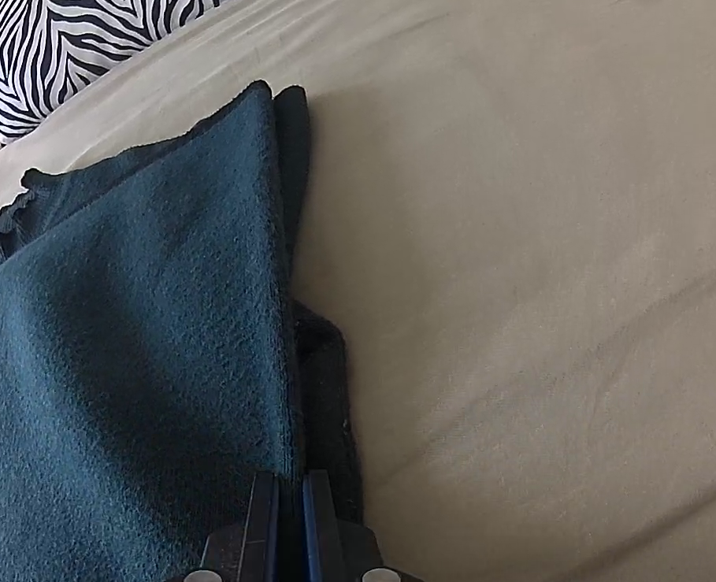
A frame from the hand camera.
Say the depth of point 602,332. 11.8 centimeters
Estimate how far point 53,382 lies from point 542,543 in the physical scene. 18.4 centimeters
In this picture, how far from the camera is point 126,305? 18.1 centimeters
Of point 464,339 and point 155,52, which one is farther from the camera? point 155,52
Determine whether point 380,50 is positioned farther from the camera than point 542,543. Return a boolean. true
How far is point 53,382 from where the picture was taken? 16.8 centimeters
